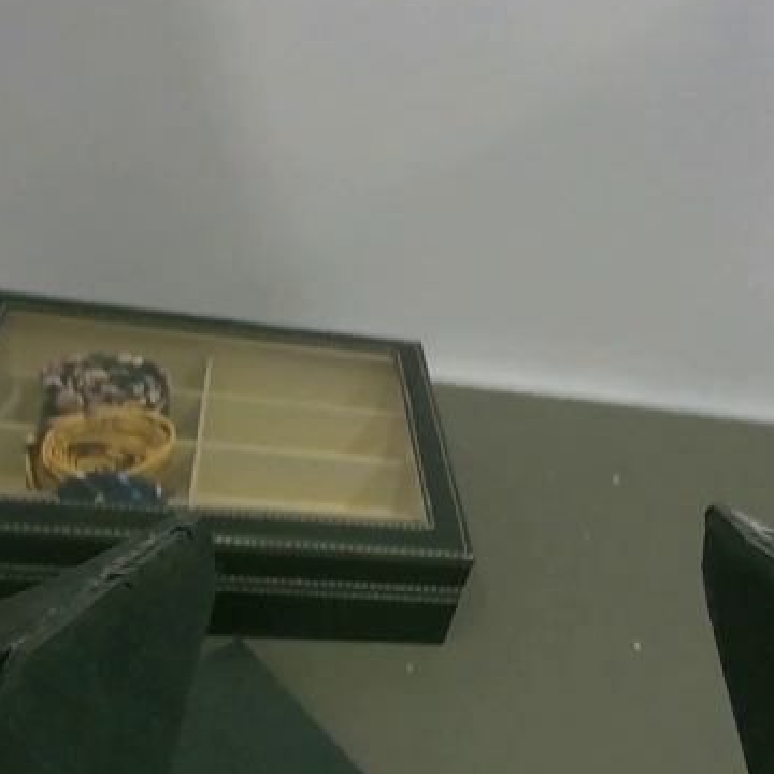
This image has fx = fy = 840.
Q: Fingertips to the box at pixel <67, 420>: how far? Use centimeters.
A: 44.9 cm.
